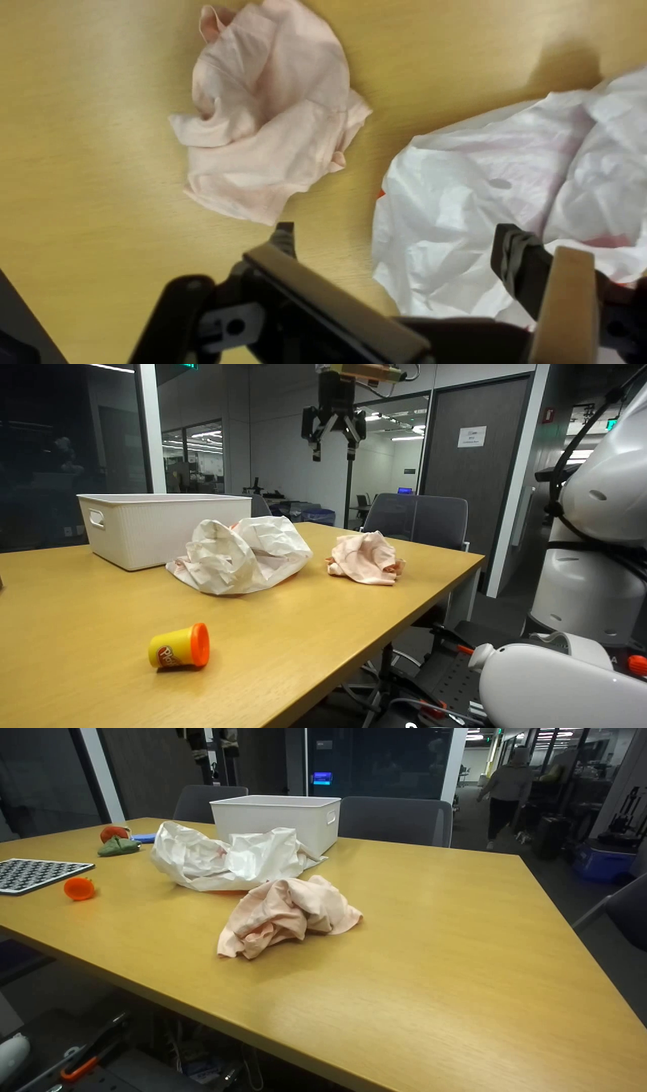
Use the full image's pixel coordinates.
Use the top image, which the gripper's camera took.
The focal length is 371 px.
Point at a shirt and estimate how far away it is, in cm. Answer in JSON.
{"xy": [273, 111], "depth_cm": 41.9}
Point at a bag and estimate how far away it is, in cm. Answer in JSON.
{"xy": [445, 217], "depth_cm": 39.5}
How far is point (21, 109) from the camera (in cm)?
45.9
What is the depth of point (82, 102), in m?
0.446
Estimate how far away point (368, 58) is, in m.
0.387
